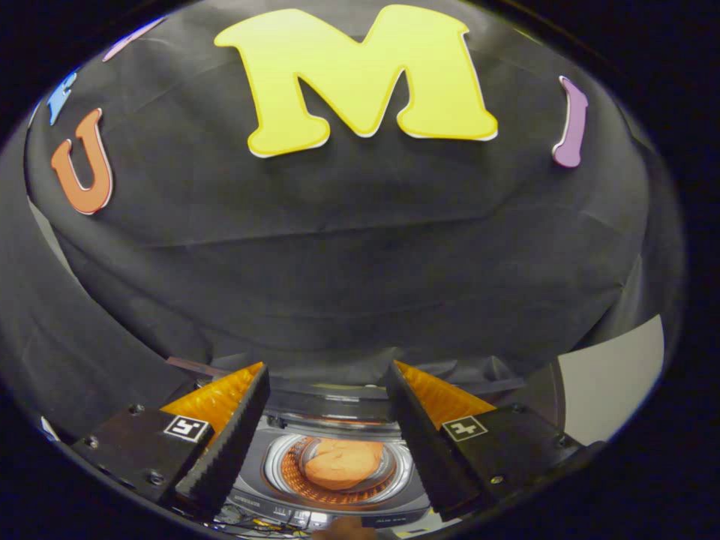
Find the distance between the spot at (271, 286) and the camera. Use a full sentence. From the lens, the spot at (271, 286) is about 57.3cm away.
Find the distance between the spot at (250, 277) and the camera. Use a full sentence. From the lens, the spot at (250, 277) is about 54.8cm away.
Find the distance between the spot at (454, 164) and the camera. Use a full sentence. From the lens, the spot at (454, 164) is about 33.8cm away.
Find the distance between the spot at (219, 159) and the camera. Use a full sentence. From the lens, the spot at (219, 159) is about 31.2cm away.
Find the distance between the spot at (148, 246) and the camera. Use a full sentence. From the lens, the spot at (148, 246) is about 44.8cm away.
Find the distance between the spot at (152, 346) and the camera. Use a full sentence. From the lens, the spot at (152, 346) is about 68.8cm away.
